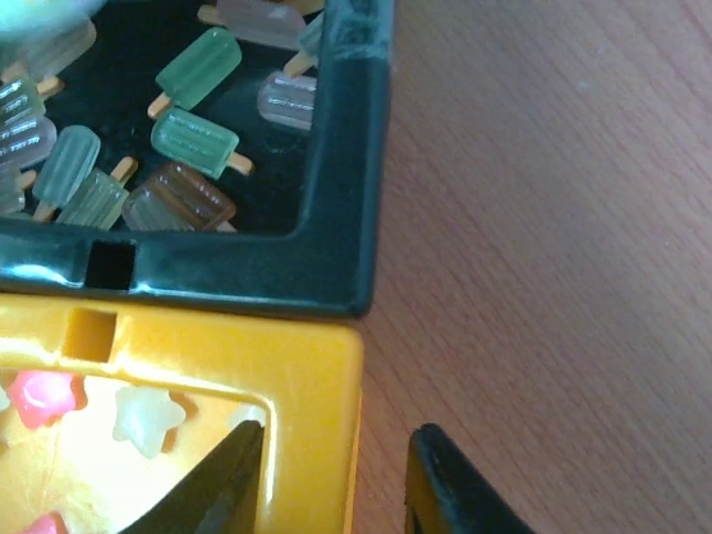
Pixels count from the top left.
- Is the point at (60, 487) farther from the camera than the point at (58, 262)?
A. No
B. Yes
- B
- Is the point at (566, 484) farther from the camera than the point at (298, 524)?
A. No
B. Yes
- B
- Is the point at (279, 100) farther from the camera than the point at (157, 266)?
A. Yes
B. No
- A
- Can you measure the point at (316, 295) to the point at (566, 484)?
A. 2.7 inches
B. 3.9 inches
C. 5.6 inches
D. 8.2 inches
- B
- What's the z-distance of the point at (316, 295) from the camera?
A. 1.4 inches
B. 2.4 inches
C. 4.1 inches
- B
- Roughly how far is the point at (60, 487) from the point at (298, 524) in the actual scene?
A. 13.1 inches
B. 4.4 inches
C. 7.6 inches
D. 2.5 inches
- B
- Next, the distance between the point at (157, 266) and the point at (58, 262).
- 0.6 inches
